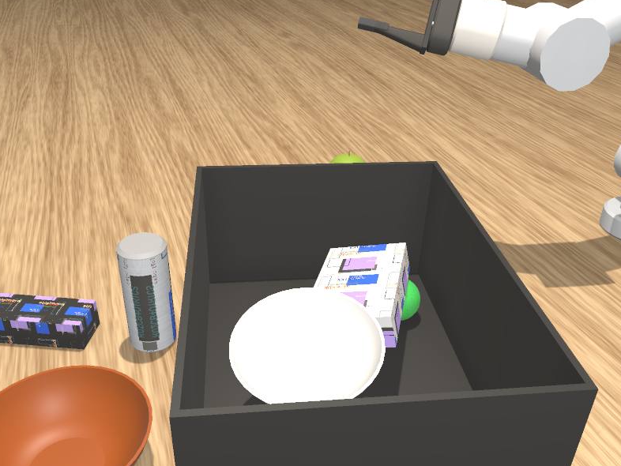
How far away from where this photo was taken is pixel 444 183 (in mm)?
734

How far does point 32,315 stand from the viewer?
27.63 inches

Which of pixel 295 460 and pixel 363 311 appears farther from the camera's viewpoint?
pixel 363 311

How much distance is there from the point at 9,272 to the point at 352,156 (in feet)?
1.816

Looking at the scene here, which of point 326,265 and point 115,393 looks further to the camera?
point 326,265

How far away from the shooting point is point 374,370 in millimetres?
554

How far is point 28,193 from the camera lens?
3.415ft

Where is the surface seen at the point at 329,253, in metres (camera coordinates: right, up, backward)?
(0.024, -0.025, -0.765)

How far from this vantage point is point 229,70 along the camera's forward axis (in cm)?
170.5

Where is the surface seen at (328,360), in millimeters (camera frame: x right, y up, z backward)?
(17, -124, -598)

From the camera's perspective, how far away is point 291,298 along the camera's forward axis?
0.628 meters

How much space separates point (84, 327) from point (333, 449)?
38.5 cm

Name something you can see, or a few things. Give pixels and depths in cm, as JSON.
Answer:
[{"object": "can", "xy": [147, 291], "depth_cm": 66.0}, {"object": "bowl", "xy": [306, 347], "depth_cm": 61.1}]

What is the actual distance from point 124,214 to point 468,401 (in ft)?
2.319

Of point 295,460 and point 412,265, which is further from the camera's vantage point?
point 412,265

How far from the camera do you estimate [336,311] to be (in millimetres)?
624

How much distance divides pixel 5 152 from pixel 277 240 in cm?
68.4

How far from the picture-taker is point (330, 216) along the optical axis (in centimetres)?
79.6
